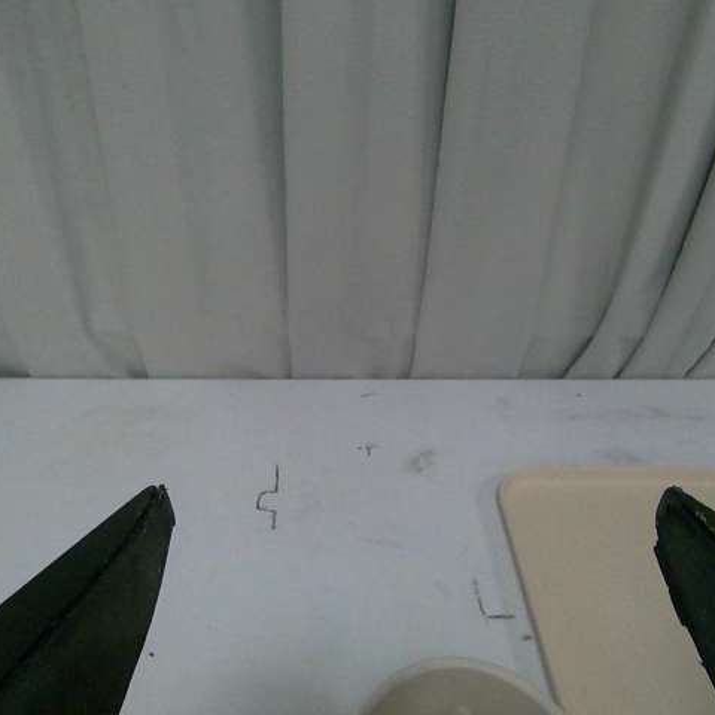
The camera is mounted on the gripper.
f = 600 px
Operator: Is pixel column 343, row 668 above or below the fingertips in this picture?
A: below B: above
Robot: A
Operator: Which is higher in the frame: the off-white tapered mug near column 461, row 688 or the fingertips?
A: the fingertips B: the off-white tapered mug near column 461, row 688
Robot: A
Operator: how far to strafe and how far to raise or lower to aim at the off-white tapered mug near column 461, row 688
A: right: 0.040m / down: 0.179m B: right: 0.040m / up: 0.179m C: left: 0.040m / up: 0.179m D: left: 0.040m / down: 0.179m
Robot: A
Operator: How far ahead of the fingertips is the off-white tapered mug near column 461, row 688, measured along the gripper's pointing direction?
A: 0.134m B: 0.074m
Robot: B
